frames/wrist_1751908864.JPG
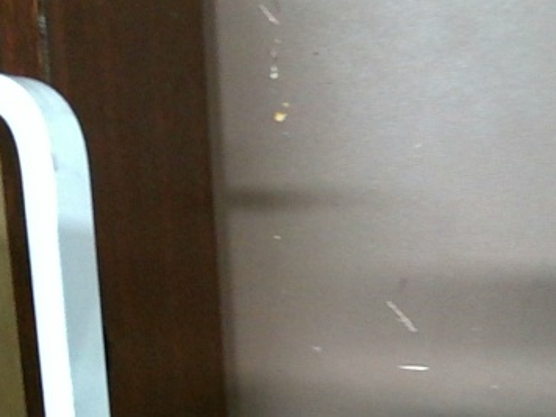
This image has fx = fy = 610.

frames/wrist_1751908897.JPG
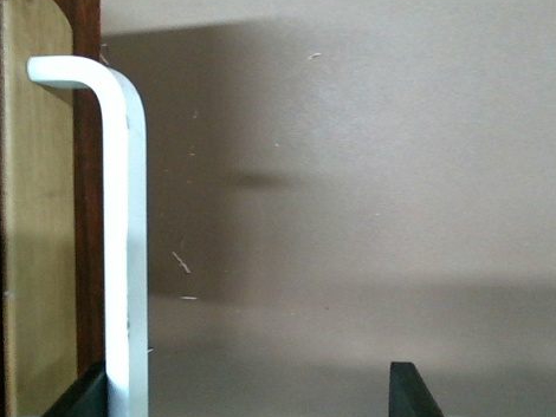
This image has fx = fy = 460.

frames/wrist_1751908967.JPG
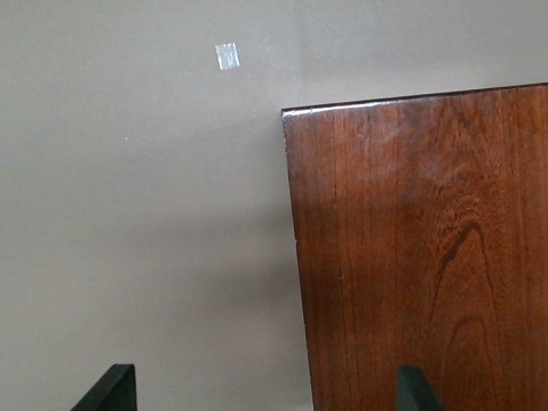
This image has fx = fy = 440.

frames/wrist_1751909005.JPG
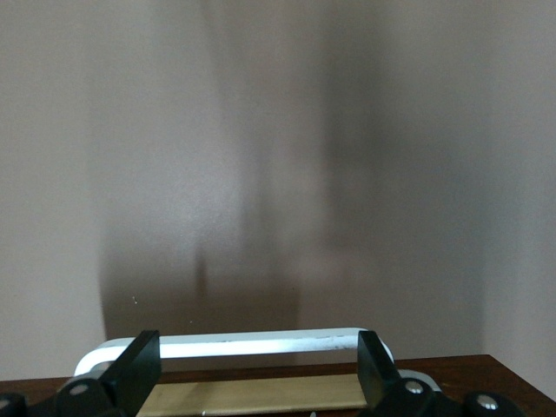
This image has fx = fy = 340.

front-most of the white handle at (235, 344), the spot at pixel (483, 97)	the white handle at (235, 344)
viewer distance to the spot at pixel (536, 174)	31 centimeters
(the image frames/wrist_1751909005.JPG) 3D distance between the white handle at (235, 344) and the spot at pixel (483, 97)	29 centimeters
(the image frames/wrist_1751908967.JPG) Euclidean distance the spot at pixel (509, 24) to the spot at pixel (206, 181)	43 centimeters
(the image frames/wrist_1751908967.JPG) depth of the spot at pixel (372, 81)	56 centimeters
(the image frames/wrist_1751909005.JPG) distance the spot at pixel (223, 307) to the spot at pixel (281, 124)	18 centimeters
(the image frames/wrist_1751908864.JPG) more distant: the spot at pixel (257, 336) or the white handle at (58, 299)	the spot at pixel (257, 336)
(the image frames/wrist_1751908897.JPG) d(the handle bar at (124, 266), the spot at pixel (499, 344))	21 centimeters
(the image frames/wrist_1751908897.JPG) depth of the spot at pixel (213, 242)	29 centimeters
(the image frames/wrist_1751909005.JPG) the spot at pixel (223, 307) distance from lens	31 centimeters
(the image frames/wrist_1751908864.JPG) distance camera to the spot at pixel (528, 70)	23 centimeters
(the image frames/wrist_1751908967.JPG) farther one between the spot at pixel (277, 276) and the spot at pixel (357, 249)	the spot at pixel (277, 276)
